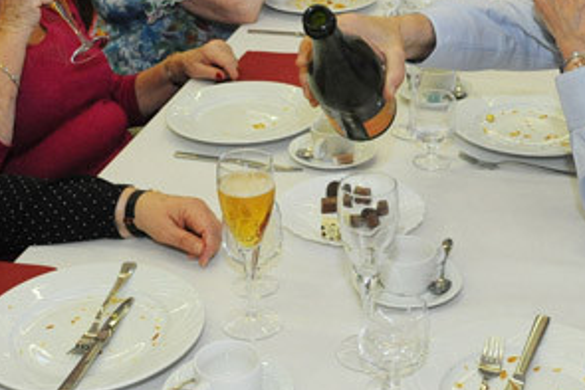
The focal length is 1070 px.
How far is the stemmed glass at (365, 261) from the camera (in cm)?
137.6
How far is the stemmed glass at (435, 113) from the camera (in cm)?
204.7
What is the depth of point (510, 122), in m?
2.045
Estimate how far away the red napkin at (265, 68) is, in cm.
240.8
